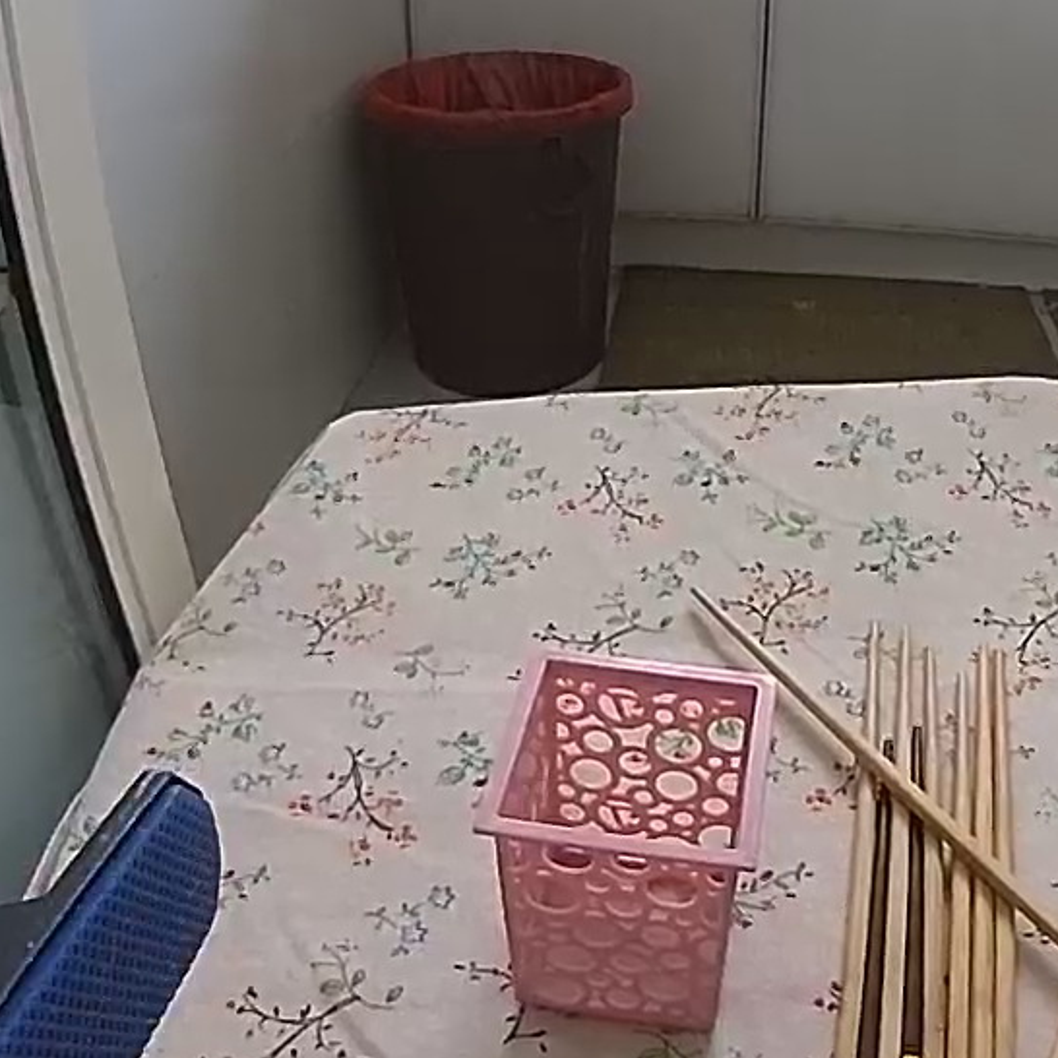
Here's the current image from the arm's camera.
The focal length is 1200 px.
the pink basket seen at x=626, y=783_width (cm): 8
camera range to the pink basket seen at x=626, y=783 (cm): 39
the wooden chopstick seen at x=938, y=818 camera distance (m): 0.43
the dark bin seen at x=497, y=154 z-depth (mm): 1033
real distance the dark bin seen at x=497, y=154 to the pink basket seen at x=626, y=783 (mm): 763
